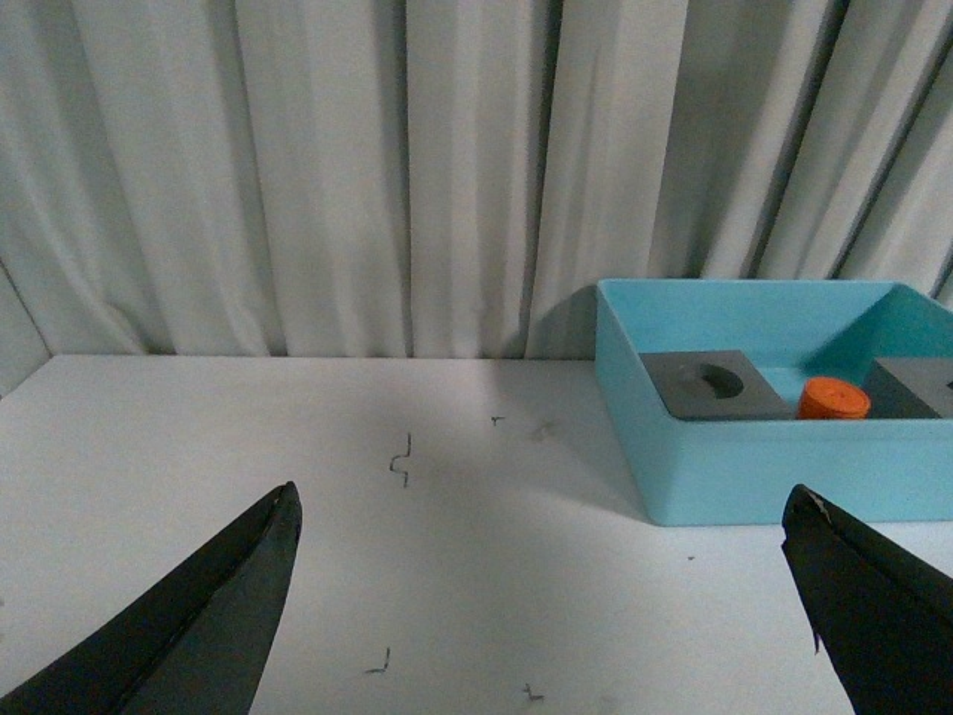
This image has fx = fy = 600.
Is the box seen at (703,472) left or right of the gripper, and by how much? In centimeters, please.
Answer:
right by 14.8
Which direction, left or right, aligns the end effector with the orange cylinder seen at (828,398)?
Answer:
right
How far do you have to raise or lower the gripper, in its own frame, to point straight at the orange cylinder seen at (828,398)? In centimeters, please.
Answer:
down by 17.8
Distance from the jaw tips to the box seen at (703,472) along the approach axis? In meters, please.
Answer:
0.240
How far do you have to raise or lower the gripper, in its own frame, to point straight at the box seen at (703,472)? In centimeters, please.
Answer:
down by 19.8
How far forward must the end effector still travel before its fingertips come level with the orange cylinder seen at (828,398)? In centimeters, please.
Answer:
30.2
